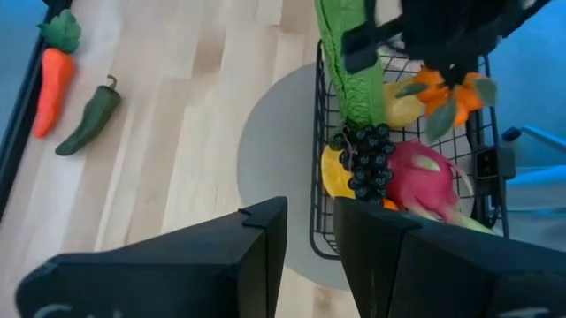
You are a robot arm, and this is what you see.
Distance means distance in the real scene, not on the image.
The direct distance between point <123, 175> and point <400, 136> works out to 17.8 inches.
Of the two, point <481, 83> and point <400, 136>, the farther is point <400, 136>.
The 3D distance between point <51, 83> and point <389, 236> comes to 22.5 inches.
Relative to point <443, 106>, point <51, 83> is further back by 5.4 inches.
